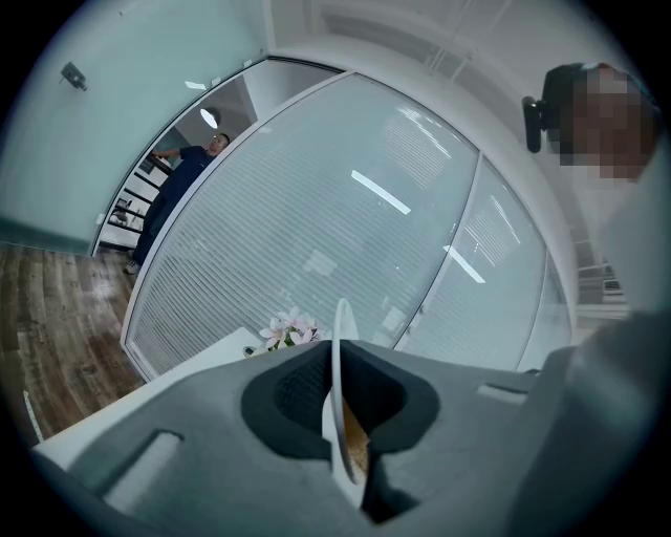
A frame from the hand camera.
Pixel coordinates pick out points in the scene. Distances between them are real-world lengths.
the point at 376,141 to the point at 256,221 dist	692 mm.
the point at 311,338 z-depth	323 mm.
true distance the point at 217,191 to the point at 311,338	712 mm.
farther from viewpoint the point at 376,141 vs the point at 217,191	The point at 376,141.
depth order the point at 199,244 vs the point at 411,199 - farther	The point at 411,199.
